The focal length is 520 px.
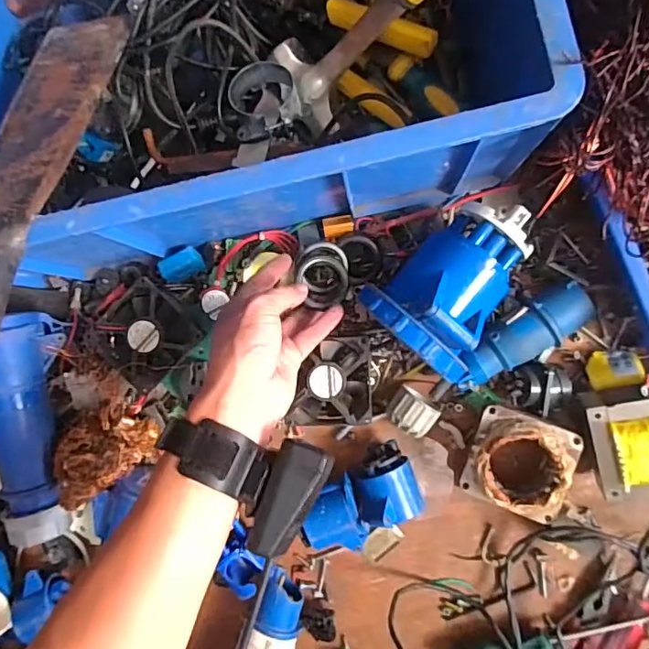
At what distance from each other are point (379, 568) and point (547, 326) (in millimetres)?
272

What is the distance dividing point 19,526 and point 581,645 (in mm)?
500

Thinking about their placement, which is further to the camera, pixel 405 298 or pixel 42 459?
pixel 42 459

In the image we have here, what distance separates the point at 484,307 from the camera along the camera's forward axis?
40.4 centimetres

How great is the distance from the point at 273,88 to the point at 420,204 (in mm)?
171

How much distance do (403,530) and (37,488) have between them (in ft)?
1.099

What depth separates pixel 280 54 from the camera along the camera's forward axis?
1.444 feet

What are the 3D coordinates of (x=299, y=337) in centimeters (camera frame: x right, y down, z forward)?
(-2.0, 0.9, 42.0)

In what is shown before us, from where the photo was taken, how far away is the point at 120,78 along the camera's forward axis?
44.0 centimetres

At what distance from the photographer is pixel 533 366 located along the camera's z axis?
1.460 feet

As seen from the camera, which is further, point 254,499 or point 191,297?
point 191,297

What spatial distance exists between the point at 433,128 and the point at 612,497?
1.105ft

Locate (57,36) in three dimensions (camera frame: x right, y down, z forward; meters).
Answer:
(-0.246, -0.267, 0.455)

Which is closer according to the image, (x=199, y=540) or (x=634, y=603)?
(x=199, y=540)

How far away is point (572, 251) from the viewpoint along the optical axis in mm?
478

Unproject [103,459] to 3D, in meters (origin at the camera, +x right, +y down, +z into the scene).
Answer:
(-0.200, 0.120, 0.469)

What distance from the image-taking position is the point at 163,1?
43.0 cm

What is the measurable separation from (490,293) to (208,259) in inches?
10.12

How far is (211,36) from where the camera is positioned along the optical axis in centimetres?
44.6

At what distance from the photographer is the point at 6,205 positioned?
0.336 meters

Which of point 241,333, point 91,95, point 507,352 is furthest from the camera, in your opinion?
point 507,352

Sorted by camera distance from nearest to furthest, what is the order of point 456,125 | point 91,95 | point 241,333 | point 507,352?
point 456,125, point 241,333, point 91,95, point 507,352

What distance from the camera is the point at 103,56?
420 millimetres
